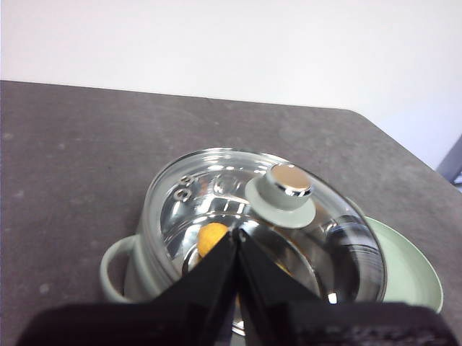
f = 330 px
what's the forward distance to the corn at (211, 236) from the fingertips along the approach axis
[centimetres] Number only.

20.3

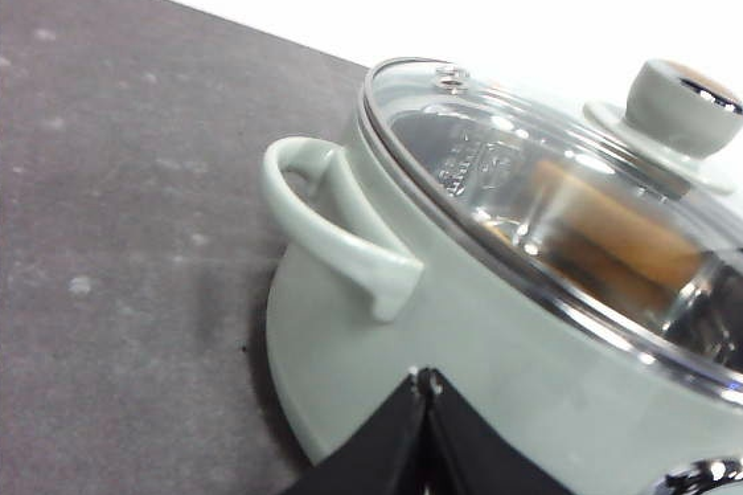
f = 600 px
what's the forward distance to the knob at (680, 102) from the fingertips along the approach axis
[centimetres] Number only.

12.1

